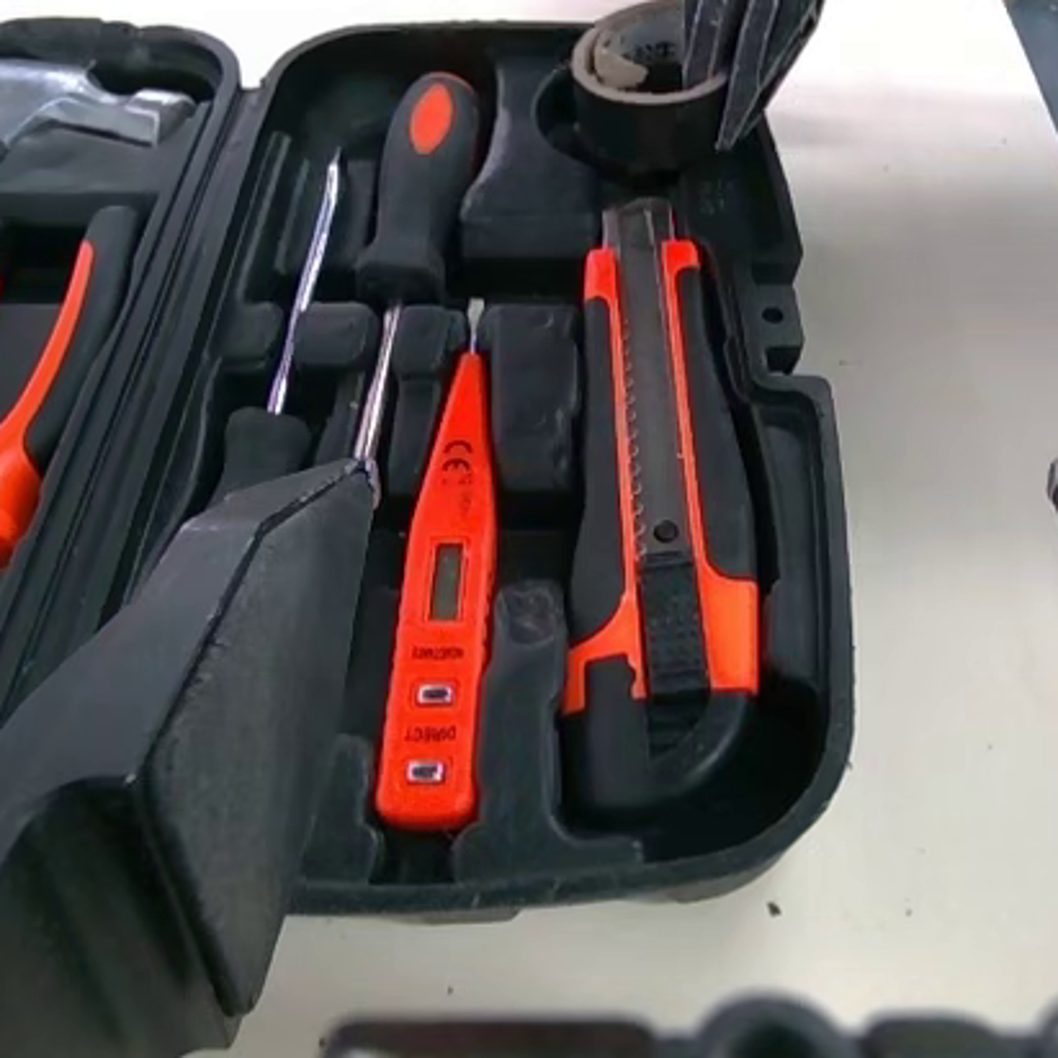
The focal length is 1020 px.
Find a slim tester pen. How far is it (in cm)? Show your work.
Pixel: (438, 624)
Edge pixels: (404, 587), (493, 596)
Size in pixels = √((493 − 404)² + (596 − 587)²) = 89 px
Real size ≈ 1.7 cm
Depth = focal length × real size ÷ size in pixels = 1020 × 1.7 ÷ 89 = 19.5 cm
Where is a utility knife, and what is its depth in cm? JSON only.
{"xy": [665, 492], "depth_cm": 21.1}
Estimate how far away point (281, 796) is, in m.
0.08
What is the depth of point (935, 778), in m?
0.20
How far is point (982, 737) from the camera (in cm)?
20.3
